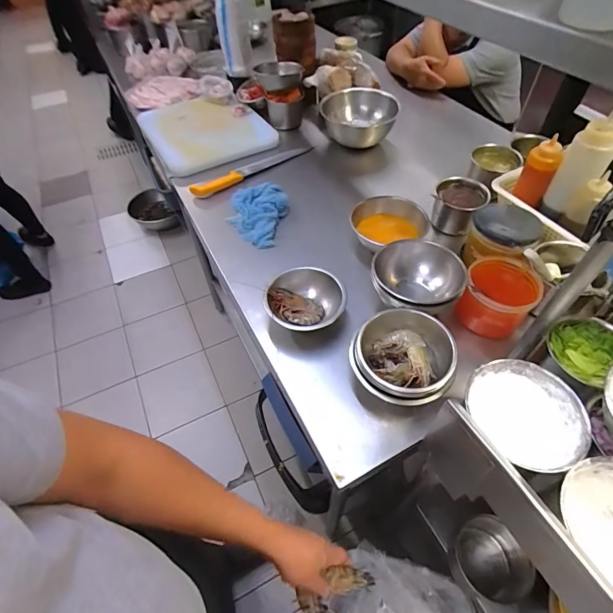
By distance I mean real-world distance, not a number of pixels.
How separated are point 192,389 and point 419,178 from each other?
1.214 m

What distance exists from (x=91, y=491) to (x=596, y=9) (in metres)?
0.677

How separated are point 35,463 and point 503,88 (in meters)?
1.817

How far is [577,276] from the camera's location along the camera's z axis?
0.484m

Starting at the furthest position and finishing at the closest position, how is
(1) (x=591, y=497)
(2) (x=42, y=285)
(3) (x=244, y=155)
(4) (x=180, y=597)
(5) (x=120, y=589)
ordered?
(2) (x=42, y=285) > (3) (x=244, y=155) > (1) (x=591, y=497) > (4) (x=180, y=597) > (5) (x=120, y=589)

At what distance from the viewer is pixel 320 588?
0.518 meters

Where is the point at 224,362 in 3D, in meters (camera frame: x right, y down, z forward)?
(-0.350, 0.240, 1.598)

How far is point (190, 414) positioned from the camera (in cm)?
148.9

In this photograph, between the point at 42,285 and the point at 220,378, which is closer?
the point at 220,378

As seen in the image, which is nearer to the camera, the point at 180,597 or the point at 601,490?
the point at 180,597

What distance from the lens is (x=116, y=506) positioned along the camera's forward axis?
1.247ft

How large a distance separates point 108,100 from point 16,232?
105.4 centimetres

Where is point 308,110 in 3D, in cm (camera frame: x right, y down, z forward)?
(0.7, -62.5, 119.6)

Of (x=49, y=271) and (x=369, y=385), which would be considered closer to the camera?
(x=369, y=385)

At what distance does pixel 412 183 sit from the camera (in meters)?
1.403

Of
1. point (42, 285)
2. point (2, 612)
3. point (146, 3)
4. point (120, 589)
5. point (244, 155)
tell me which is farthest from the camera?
point (42, 285)

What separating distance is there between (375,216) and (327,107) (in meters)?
0.481

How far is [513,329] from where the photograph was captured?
2.302ft

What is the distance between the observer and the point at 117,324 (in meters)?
1.723

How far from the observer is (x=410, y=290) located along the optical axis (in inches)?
30.80

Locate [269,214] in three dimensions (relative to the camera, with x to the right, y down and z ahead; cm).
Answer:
(-8.7, -21.9, 89.6)

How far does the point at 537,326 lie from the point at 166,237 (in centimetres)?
185.5

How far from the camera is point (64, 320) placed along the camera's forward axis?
1757mm
